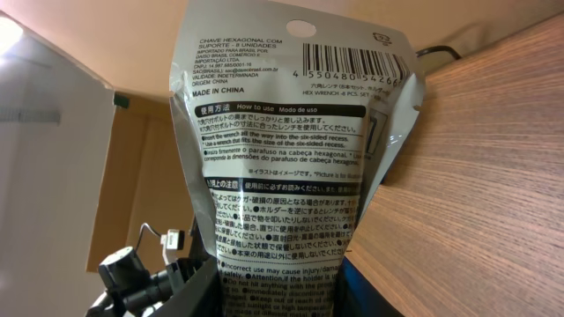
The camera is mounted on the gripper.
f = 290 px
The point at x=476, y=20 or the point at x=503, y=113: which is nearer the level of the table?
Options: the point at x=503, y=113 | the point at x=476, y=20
the point at x=503, y=113
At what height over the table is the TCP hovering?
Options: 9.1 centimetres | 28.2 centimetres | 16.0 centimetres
16.0 centimetres
